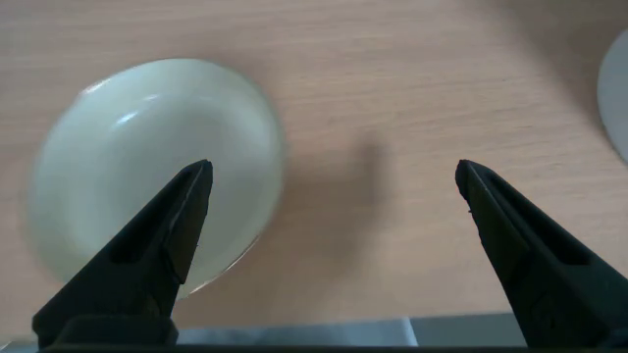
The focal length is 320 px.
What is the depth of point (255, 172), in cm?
18.9
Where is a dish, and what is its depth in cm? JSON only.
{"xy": [147, 168], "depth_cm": 19.8}
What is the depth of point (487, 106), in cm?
19.4
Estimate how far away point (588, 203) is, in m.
0.168
